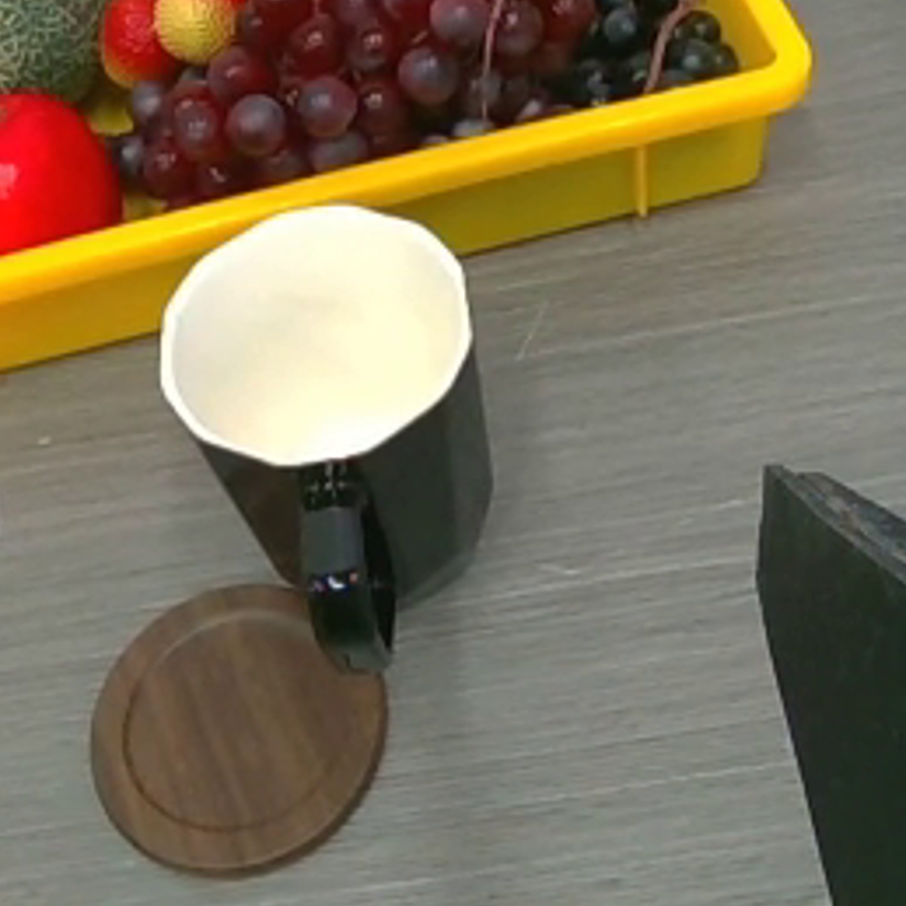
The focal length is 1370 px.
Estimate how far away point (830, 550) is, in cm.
12.5
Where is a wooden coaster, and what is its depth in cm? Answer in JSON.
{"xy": [232, 743], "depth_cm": 40.2}
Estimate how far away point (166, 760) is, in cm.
40.2
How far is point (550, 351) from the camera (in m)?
0.479
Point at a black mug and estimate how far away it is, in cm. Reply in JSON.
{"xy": [320, 358], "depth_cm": 37.5}
